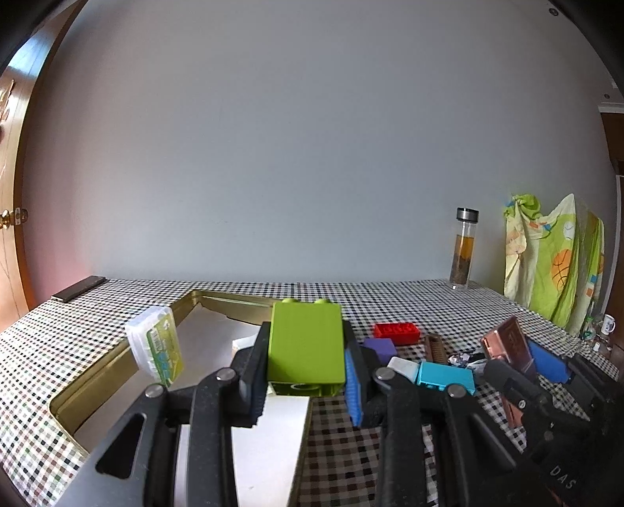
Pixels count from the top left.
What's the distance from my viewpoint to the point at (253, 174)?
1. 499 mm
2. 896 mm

1.

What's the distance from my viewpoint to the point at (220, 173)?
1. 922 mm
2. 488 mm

2.

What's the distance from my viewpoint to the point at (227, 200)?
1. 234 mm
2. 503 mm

2.

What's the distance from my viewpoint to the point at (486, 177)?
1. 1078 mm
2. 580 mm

2.

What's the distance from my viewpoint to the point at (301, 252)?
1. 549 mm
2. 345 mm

1.

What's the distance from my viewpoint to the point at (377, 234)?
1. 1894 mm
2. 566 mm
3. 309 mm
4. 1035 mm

2.

